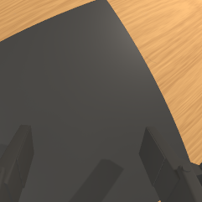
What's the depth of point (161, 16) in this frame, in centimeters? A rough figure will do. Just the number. 18
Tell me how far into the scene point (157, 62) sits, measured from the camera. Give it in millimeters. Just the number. 173
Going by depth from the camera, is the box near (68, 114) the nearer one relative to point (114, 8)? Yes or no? Yes
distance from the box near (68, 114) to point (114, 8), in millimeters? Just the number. 117
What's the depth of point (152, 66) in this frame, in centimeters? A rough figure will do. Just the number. 17
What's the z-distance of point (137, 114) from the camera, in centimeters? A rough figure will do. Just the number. 13
